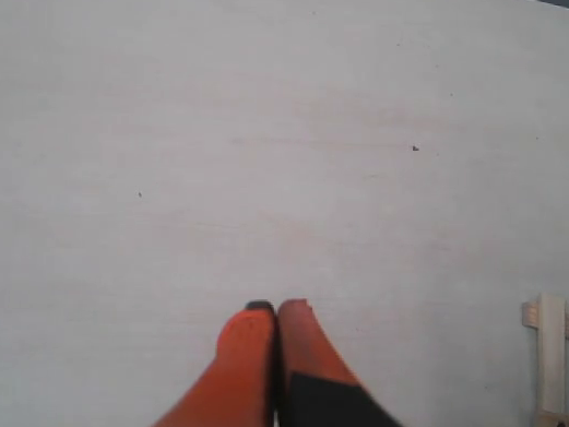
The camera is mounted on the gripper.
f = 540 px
Which is further off, point <167, 159> or point <14, 311>?
point <167, 159>

Which is further off, point <347, 117> or point <251, 267>?
point <347, 117>

Which is further off, point <304, 254> or point <533, 208>?
point <533, 208>

